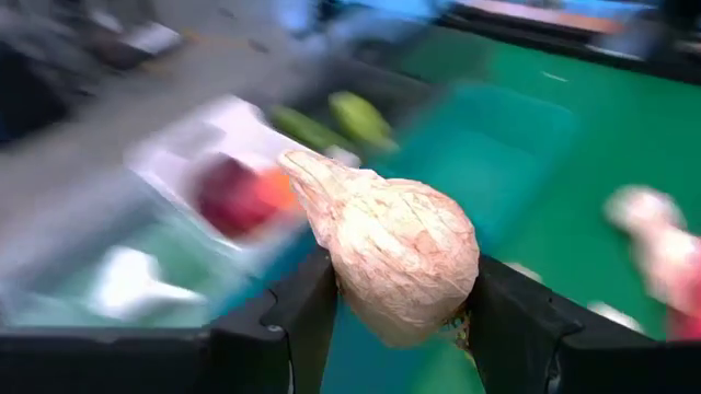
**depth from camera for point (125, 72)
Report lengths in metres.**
2.598 metres.

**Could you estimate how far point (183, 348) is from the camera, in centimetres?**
3.5 centimetres.

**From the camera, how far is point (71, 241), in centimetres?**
34.5 centimetres.

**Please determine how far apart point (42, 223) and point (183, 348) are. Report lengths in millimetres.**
394 millimetres.

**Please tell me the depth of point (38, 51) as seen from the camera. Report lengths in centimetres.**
233.7 centimetres.

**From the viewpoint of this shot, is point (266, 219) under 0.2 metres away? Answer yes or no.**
No.

